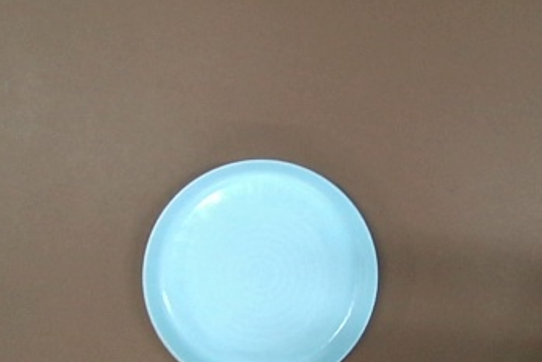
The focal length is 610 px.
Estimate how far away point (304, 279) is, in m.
0.50
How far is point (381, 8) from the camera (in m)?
0.50
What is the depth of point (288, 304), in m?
0.50
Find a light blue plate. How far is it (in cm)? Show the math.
Position in the image: (259, 274)
Edges: (143, 276), (376, 276)
Size in the image = 376 − 143 = 233 px
Real size ≈ 18.6 cm
Depth = focal length × real size / size in the image = 610 × 18.6 / 233 = 48.7 cm
